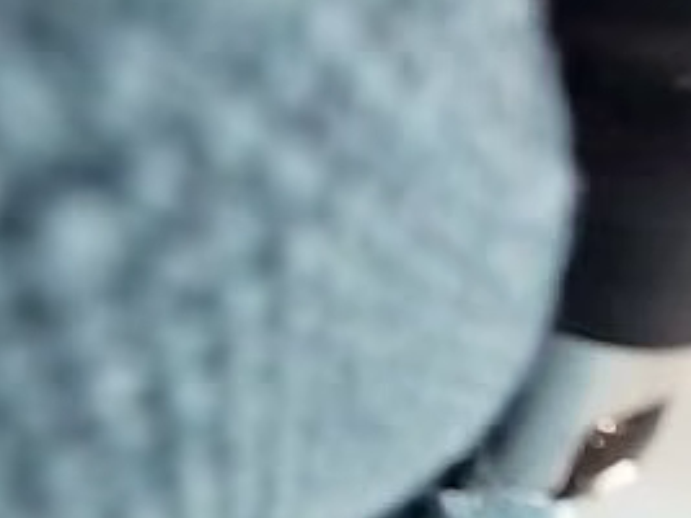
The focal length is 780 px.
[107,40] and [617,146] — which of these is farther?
[617,146]

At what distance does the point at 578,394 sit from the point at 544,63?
4.7cm

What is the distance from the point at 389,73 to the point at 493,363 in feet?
0.10

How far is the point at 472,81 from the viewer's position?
0.07 metres

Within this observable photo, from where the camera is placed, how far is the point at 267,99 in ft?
0.20

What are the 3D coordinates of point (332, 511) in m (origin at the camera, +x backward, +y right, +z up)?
(-0.065, -0.001, -0.020)

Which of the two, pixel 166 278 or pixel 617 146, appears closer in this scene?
pixel 166 278

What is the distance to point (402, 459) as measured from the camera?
71 mm

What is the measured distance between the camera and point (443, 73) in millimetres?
71

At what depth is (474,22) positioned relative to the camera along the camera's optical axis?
0.07 metres

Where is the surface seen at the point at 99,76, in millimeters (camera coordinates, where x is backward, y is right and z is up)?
(-56, -19, 14)

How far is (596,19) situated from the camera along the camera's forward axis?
7.9cm

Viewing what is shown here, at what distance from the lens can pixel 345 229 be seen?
54mm

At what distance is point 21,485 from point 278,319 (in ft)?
0.09

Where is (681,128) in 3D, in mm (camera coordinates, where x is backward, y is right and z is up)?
(-80, 33, 13)

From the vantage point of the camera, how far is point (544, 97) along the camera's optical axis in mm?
70

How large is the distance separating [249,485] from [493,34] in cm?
4.8

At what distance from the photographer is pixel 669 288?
0.321ft

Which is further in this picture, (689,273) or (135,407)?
(689,273)

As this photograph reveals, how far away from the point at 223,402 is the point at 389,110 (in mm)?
31
